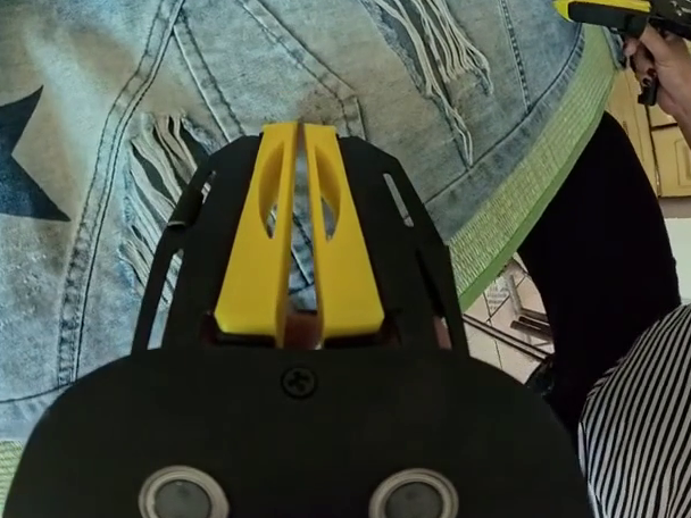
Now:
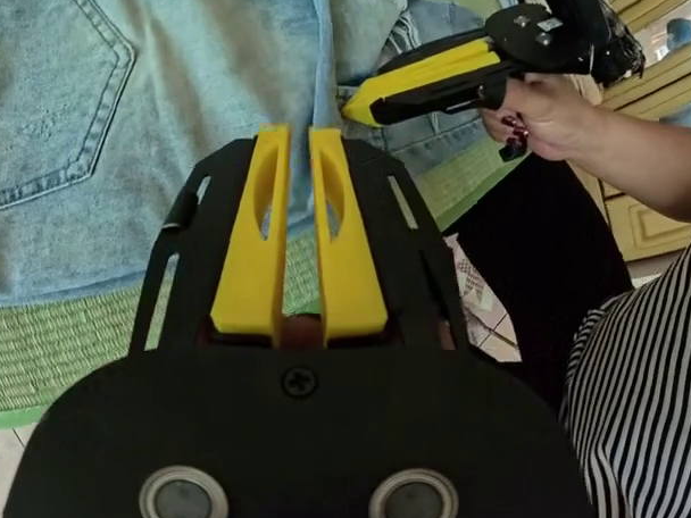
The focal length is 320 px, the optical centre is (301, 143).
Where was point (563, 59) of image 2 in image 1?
moved
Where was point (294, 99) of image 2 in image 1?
hidden
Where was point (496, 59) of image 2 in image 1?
moved
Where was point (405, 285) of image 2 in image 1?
on the gripper
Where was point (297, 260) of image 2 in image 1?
hidden
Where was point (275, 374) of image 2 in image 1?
on the gripper
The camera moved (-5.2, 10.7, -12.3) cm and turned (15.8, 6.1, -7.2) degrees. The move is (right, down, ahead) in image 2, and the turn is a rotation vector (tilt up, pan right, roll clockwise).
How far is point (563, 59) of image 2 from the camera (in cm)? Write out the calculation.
In image 1: it moved, so can't triangulate
Depth ~ 15.0 cm
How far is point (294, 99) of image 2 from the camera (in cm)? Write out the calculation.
In image 1: hidden, so can't triangulate
Depth ~ 27.5 cm
